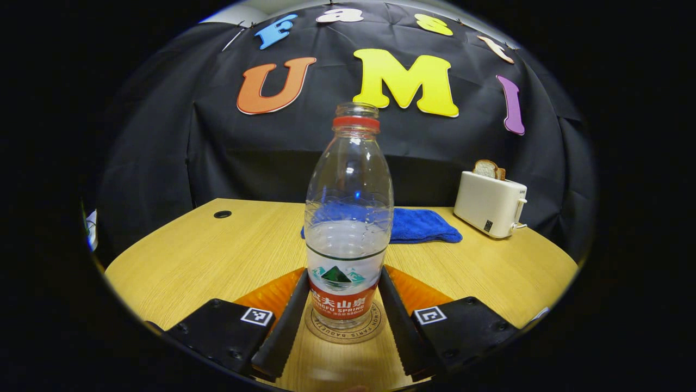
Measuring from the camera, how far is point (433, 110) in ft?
1.301

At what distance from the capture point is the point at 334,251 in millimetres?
92

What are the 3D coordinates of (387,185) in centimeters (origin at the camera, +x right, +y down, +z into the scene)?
(2.3, -0.9, 9.7)

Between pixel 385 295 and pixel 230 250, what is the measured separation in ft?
0.881

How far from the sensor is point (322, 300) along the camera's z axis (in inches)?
4.22

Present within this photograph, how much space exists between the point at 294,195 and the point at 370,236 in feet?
1.443

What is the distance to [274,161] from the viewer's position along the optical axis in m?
0.463

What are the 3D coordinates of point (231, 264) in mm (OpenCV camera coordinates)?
(-178, 114, 205)

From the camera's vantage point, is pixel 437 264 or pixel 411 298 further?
pixel 437 264

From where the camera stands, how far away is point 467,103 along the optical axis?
37.4 centimetres

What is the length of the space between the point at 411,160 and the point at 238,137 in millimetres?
534

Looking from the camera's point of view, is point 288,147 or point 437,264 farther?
point 288,147

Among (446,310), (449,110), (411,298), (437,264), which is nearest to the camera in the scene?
(446,310)

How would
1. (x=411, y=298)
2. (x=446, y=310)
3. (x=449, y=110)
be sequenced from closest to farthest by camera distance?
(x=446, y=310) → (x=411, y=298) → (x=449, y=110)

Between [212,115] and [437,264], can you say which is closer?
[437,264]

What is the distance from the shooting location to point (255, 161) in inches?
18.34

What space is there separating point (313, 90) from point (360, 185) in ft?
1.609

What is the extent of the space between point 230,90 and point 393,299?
0.770 metres

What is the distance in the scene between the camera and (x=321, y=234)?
0.308 ft

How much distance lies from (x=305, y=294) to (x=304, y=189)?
408 mm

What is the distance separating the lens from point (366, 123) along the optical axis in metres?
0.091

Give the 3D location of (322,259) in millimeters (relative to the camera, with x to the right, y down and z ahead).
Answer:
(-15, 41, 97)

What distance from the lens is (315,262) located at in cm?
10.1
